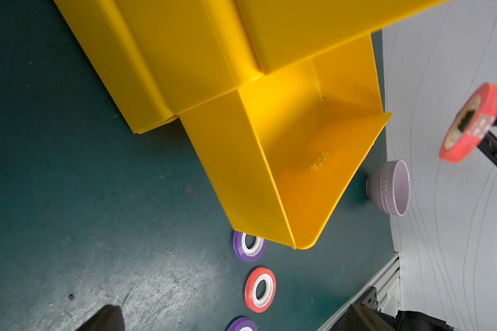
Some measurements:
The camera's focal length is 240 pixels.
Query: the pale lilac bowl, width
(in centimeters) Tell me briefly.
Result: The pale lilac bowl measures 10.5 centimetres across.
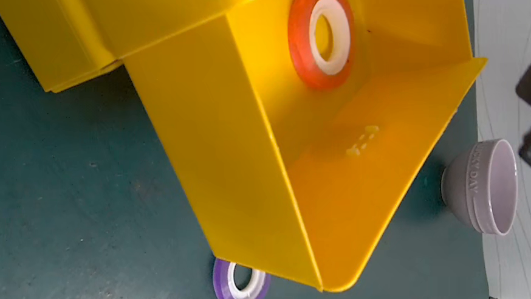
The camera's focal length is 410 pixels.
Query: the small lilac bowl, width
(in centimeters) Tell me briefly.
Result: The small lilac bowl measures 10.4 centimetres across.
